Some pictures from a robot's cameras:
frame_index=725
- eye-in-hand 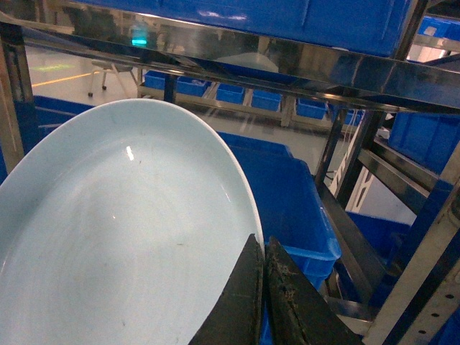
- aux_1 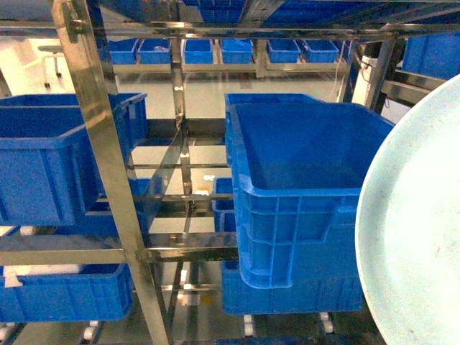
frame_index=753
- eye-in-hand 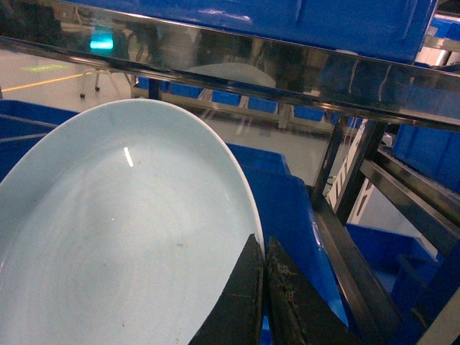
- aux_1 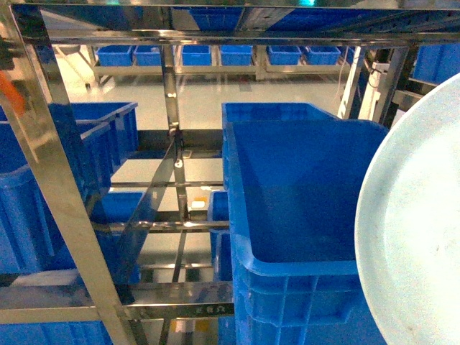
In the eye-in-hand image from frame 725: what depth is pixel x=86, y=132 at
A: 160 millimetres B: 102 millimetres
A
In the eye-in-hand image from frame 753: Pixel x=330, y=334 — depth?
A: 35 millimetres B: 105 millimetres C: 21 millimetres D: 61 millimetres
D
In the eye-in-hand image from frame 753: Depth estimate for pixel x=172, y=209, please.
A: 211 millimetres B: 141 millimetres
B
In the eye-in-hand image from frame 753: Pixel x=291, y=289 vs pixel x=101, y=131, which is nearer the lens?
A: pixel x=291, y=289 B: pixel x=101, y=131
A
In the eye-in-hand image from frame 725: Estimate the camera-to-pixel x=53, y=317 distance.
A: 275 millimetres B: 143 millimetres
B
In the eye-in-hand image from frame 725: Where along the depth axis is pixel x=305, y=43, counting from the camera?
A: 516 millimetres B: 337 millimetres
B
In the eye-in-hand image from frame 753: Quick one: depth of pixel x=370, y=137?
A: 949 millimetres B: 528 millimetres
A
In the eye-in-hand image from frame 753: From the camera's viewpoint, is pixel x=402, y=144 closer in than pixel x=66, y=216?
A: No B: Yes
A
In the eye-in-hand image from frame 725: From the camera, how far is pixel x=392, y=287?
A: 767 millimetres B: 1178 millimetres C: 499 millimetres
C
